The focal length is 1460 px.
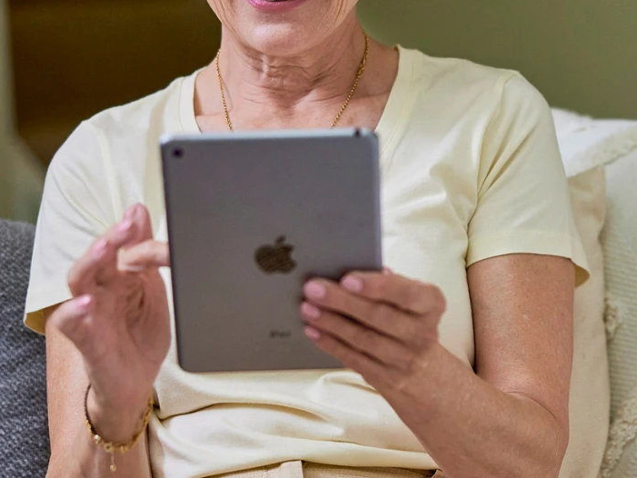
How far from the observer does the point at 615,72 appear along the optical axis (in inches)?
147

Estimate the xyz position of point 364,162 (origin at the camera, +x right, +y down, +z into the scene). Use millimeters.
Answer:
(32, -53, 1019)

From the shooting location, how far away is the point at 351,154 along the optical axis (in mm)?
1015

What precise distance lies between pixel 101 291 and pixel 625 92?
280 centimetres

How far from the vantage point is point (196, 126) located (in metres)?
1.44

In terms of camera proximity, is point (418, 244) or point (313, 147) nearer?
point (313, 147)

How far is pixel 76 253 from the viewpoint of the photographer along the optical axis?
1337 millimetres

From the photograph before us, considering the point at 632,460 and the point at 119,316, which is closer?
the point at 119,316

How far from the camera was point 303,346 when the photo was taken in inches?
43.4

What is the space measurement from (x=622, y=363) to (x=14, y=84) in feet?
9.45

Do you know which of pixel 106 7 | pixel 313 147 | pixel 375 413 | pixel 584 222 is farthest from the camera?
pixel 106 7

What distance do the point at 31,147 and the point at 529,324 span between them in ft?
9.53

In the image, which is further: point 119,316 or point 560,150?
point 560,150

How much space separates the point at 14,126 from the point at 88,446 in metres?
2.93

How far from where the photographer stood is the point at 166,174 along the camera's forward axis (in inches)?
40.4

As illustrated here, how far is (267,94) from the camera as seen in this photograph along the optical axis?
4.75 feet

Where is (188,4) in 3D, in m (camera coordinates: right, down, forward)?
(-0.37, -0.67, 4.23)

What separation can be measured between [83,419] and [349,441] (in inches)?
8.9

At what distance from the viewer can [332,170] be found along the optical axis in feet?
3.35

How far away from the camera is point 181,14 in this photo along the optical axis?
4189mm

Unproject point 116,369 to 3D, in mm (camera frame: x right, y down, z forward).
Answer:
(-156, 102, 1173)

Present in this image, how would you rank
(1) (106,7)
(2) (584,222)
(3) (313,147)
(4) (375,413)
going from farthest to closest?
(1) (106,7)
(2) (584,222)
(4) (375,413)
(3) (313,147)

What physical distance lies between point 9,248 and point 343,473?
0.54m
